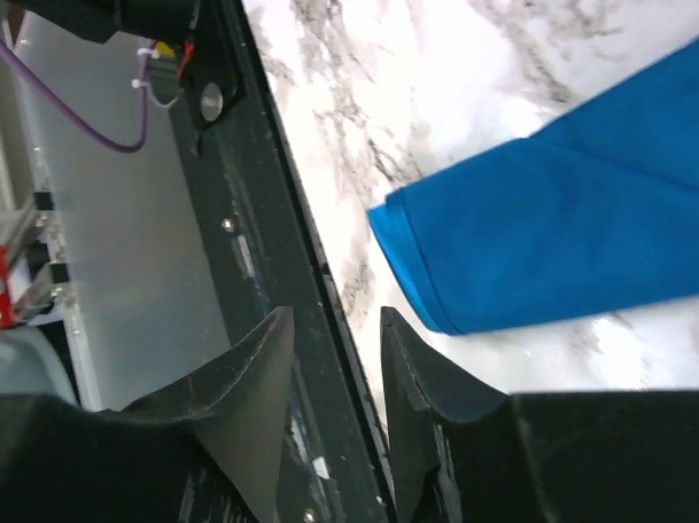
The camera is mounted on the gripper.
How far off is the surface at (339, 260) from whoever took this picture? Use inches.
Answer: ~11.9 in
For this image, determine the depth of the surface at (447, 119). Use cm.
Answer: ~23.6 cm
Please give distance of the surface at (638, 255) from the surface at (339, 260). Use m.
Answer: ~0.177 m
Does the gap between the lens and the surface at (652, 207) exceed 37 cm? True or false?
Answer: false
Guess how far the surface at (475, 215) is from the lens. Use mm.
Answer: ~204 mm
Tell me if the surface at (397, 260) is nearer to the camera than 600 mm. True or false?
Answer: true
